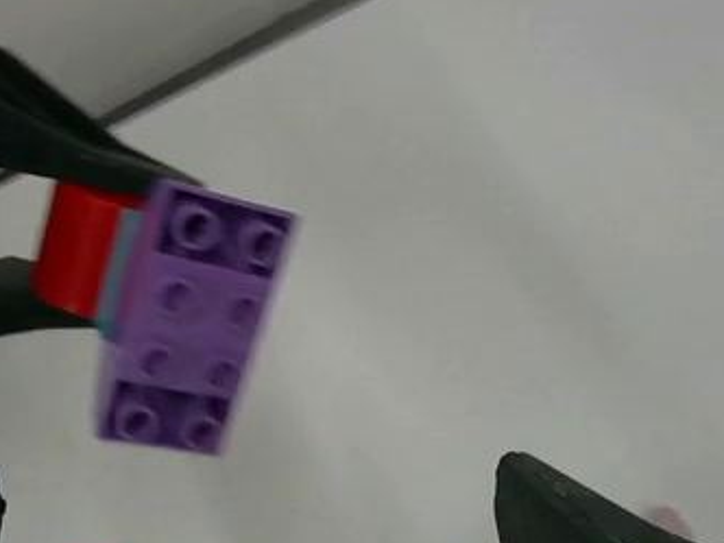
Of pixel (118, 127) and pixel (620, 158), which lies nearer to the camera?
pixel (620, 158)
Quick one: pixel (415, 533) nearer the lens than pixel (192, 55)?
yes
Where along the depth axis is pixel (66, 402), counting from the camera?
approx. 21.1 inches
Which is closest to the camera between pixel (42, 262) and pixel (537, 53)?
pixel (42, 262)
